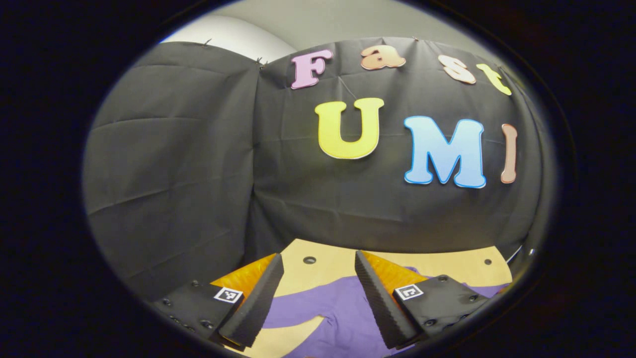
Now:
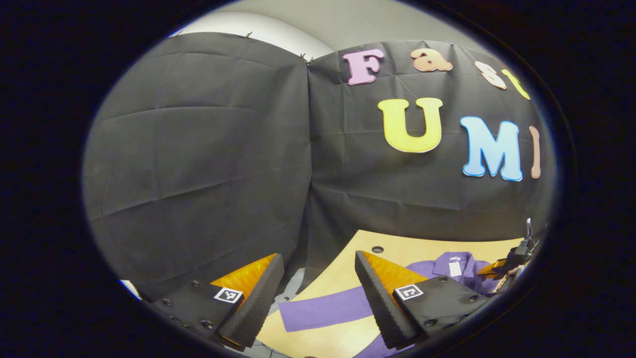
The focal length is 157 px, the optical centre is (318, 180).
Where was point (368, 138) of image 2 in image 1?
[304, 144]
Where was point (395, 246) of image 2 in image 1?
[329, 257]
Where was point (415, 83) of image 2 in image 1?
[358, 83]
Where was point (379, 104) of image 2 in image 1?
[316, 108]
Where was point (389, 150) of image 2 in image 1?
[324, 157]
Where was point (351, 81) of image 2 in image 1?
[293, 85]
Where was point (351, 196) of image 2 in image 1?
[288, 204]
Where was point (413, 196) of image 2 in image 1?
[348, 205]
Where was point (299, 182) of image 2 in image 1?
[240, 190]
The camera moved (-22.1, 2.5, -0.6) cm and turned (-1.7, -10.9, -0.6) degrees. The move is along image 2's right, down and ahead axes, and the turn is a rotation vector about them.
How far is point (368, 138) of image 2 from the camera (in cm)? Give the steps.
Match in image 1: (304, 144)
Lens distortion: too large to triangulate
Estimated depth ≈ 89.7 cm
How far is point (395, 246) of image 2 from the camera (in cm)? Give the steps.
Match in image 1: (329, 257)
Lens distortion: too large to triangulate
Estimated depth ≈ 64.3 cm
